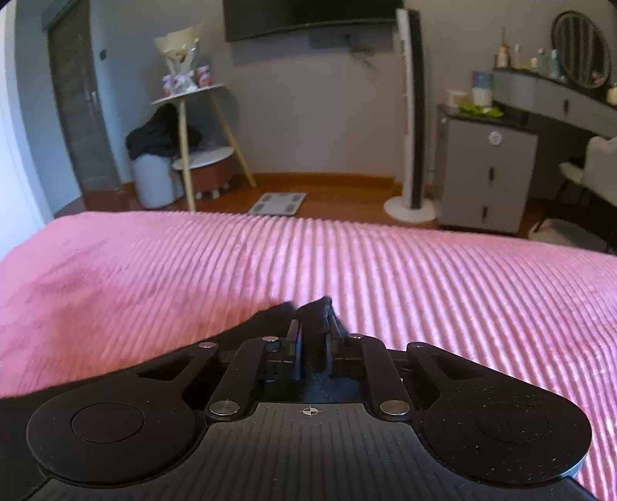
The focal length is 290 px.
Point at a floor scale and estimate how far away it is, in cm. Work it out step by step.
Pixel: (278, 204)
Edges: (253, 204), (300, 204)
Size in the image = 300 - 253 = 47 px
Actual size ≈ 28.6 cm
Depth = focal length · actual size / size in the image = 290 · 28.6 / 47 = 176.5 cm
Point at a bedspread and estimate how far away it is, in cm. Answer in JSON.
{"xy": [424, 270], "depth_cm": 27.0}
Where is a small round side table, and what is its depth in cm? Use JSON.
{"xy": [183, 128], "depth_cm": 140.8}
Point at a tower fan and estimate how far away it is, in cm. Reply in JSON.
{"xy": [413, 116], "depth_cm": 116.7}
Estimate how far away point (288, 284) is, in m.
0.272
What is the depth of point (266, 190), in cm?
182.4
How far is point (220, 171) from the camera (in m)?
1.704
